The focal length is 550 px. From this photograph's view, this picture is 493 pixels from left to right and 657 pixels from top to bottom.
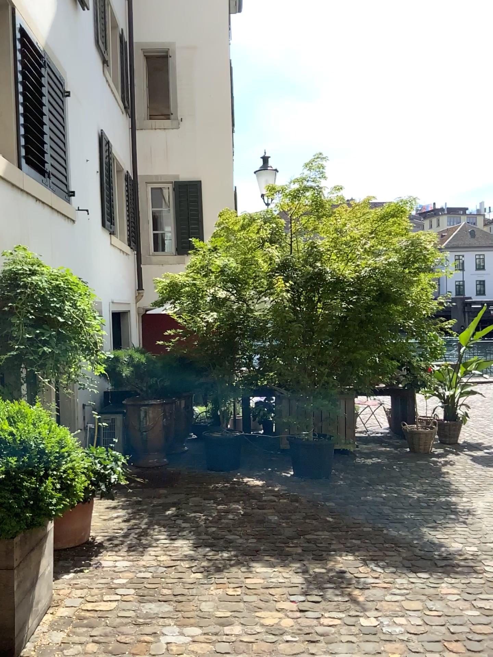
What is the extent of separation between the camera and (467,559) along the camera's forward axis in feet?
11.9

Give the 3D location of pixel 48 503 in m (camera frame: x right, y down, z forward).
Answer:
(-0.93, 0.83, 2.57)

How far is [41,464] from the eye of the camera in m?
2.55

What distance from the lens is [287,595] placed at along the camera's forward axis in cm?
307

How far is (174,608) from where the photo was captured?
9.57 ft

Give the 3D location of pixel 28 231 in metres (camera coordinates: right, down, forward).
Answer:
(-1.90, -0.83, 4.75)

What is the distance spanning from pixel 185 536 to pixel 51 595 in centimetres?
117

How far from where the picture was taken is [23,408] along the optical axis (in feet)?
8.85

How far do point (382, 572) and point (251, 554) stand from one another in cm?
85

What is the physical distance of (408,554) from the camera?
3.66 meters

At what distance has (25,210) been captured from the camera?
15.5ft

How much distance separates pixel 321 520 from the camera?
171 inches

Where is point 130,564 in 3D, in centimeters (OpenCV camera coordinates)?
(-74, 151, 347)

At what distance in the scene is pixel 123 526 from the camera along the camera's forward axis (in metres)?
4.22
